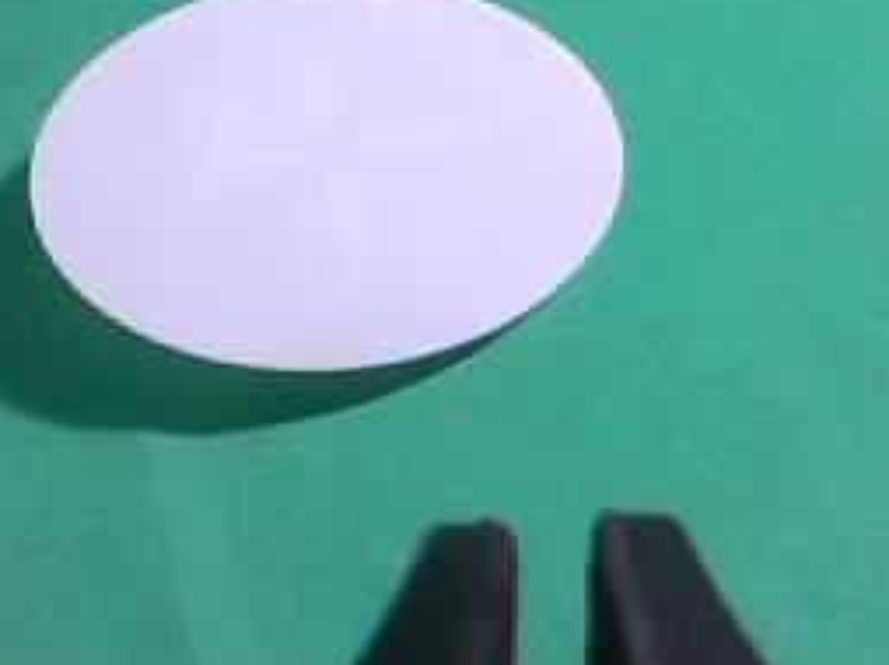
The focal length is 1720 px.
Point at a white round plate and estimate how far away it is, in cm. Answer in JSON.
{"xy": [327, 169], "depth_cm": 34.5}
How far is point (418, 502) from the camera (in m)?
0.287
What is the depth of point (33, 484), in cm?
30.0
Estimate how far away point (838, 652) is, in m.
0.255
